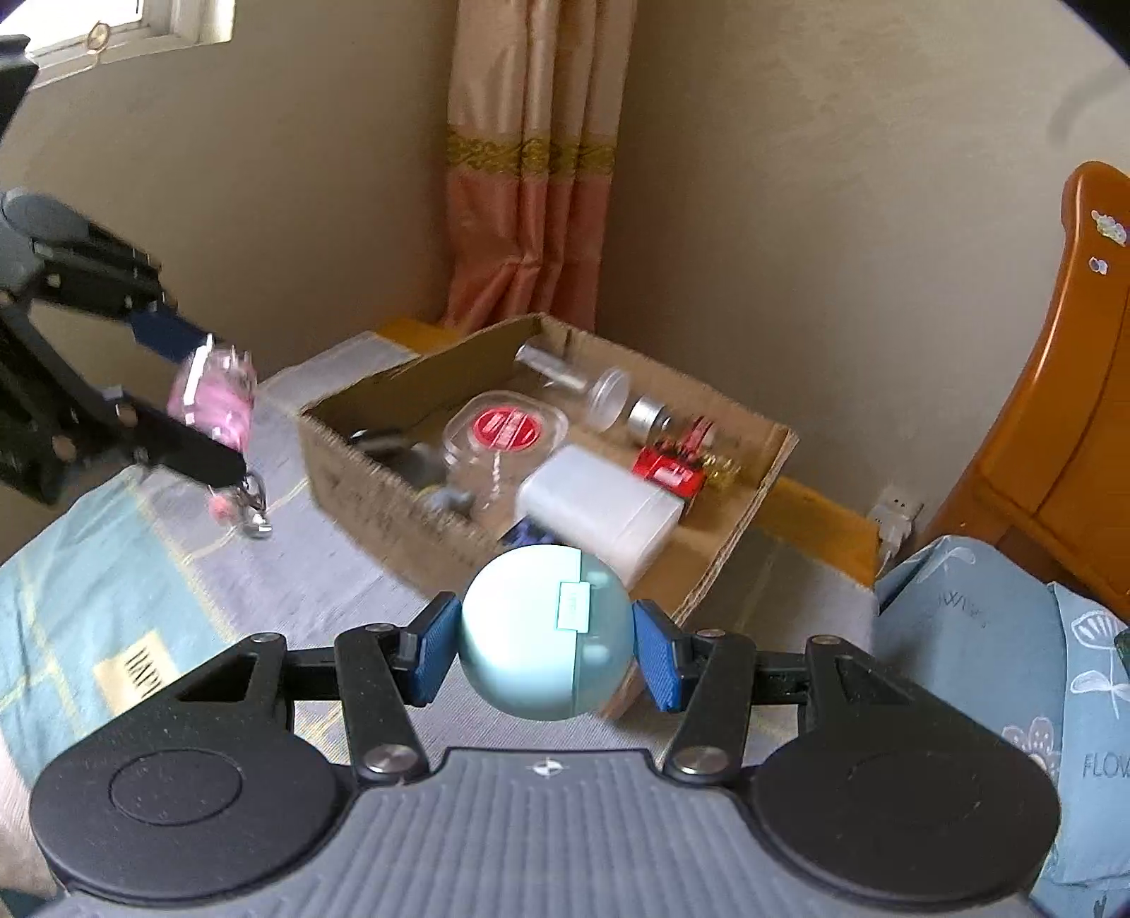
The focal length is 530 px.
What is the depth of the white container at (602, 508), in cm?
31.5
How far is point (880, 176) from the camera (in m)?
0.59
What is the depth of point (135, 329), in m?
0.15
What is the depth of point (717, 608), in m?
0.33
